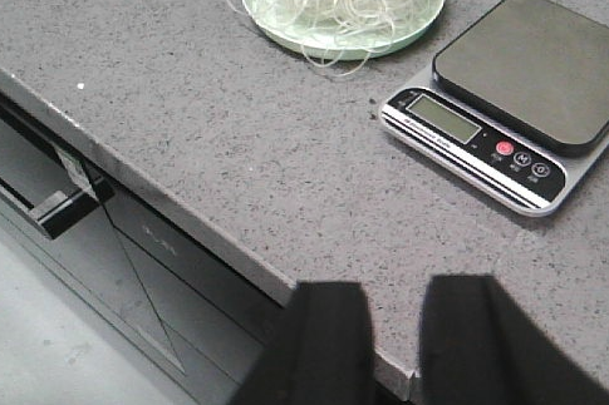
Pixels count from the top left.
### Is the scale at pixel (517, 107) more than 200 mm wide, edge to edge? Yes or no?
No.

### What depth does the camera see the scale at pixel (517, 107) at? Report lengths in millimetres. Tell me briefly.
Estimated at 444 mm.

### Estimate depth: the plate at pixel (298, 36). Report lengths in millimetres. Tell me briefly.
522 mm.

